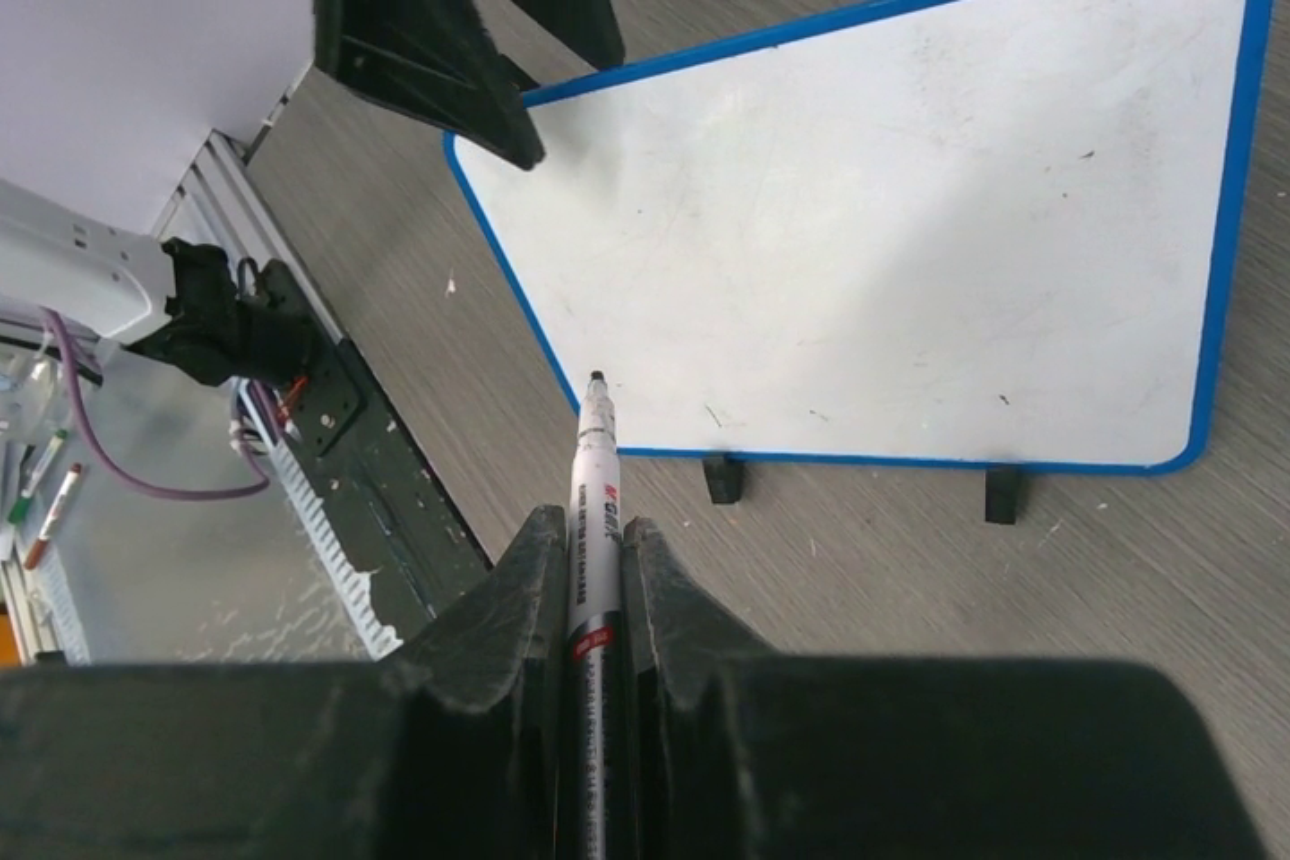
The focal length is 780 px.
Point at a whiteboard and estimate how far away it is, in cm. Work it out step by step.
Location: (868, 219)
Edge pixels: (488, 236), (1233, 236)
Size in the image = 1233 - 488 = 745 px
Real size: about 29.8 cm
Distance = focal length * real size / size in the image = 780 * 29.8 / 745 = 31.2 cm
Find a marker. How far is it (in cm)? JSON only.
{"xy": [599, 733], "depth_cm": 10.3}
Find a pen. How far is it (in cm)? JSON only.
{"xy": [72, 475], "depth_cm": 84.6}
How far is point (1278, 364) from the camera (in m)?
0.325
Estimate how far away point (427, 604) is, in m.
0.560
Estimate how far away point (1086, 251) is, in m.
0.273
